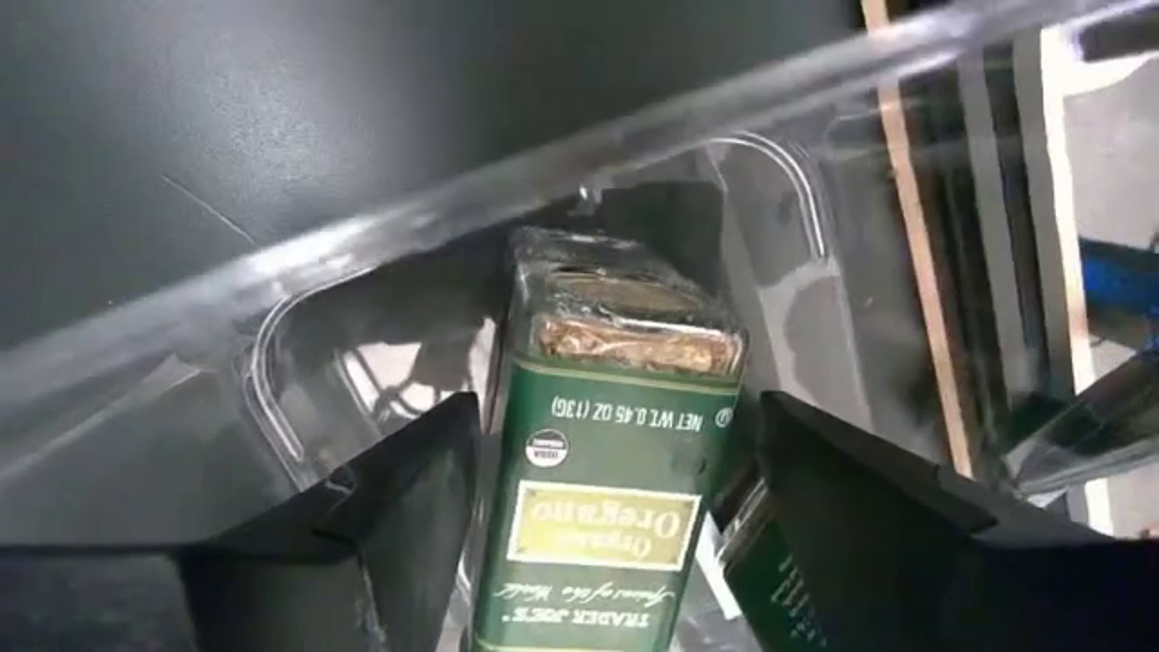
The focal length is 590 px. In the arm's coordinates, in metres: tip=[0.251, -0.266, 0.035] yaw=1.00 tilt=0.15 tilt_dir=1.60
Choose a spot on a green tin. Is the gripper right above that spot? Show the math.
Green tin: at (618, 435)
Going straight down, the gripper lands at: (634, 421)
Error right in the picture ≈ -0.007 m
Error up in the picture ≈ 0.007 m, ignoring height (the point only appears below the landing spot because of the viewpoint)
Picture right, in the arm's axes = (cos(yaw), sin(yaw)) = (cos(1.00), sin(1.00)) = (0.540, 0.841)
Picture up, in the arm's axes = (-sin(yaw), cos(yaw)) = (-0.841, 0.540)
Move = error right × picture right + error up × picture up = -0.007 × (0.540, 0.841) + 0.007 × (-0.841, 0.540) = (-0.010, -0.002) m
New position = tip + move = (0.251, -0.266) + (-0.010, -0.002) = (0.241, -0.268) m
Distance to move = √((-0.010)² + (-0.002)²) = 0.010 m
Lined up (within 0.02 m)? 0.010 < 0.02, so yes
